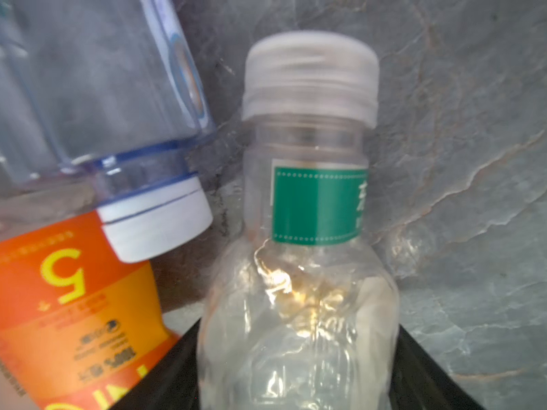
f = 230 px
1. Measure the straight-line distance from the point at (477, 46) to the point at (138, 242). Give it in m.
Approx. 0.128 metres
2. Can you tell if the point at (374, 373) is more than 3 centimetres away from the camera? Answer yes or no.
Yes
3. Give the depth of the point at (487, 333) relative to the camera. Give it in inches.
Approx. 4.0 inches
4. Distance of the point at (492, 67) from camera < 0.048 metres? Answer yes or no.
No
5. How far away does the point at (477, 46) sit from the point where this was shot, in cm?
Approx. 7.1 centimetres
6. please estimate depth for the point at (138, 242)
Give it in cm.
Approx. 7.6 centimetres
